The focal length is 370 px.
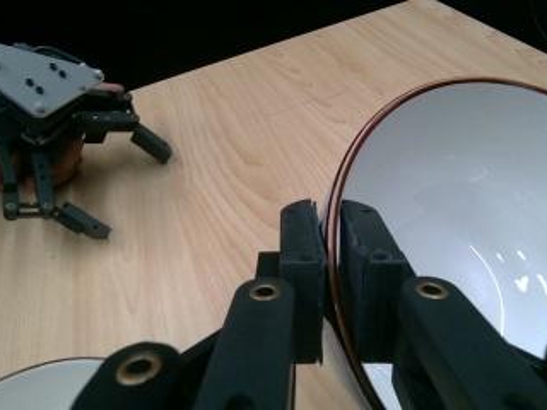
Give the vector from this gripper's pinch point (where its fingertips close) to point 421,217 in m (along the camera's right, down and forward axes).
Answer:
(0.051, -0.001, 0.052)

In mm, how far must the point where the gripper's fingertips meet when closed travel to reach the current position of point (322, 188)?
208

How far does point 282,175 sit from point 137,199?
0.14 metres

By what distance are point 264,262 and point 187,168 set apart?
0.29 metres

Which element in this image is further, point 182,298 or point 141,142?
point 141,142

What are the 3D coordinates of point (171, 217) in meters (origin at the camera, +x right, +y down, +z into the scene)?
(-0.087, 0.011, 0.325)

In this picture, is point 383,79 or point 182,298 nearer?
point 182,298

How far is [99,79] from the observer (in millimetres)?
287

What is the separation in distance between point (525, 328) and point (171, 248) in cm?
24.3

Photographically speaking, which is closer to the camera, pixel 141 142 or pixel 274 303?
pixel 274 303

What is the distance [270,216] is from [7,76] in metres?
0.20

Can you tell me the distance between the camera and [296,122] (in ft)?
1.26

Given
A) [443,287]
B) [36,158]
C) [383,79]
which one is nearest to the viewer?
[443,287]

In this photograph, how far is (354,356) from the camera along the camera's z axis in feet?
0.25

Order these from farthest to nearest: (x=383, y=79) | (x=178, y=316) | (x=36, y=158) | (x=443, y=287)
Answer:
1. (x=383, y=79)
2. (x=36, y=158)
3. (x=178, y=316)
4. (x=443, y=287)

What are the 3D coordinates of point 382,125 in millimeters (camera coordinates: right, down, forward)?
(40, -29, 134)

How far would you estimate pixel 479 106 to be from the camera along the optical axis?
0.15 meters

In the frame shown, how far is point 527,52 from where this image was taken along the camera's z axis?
399 mm

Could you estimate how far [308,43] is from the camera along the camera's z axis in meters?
0.49

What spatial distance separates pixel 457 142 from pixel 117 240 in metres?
0.27

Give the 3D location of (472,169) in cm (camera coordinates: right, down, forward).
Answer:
(8.9, -1.6, 16.1)

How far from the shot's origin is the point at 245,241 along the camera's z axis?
11.59 inches

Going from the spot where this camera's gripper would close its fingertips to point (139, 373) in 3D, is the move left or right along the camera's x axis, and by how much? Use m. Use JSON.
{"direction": "left", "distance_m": 0.036}

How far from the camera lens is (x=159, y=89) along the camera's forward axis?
47.4 centimetres

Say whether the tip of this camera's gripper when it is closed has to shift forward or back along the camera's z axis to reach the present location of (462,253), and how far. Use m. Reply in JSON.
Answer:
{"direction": "forward", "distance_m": 0.054}

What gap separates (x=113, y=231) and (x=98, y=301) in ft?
0.22

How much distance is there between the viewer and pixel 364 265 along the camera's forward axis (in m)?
0.07
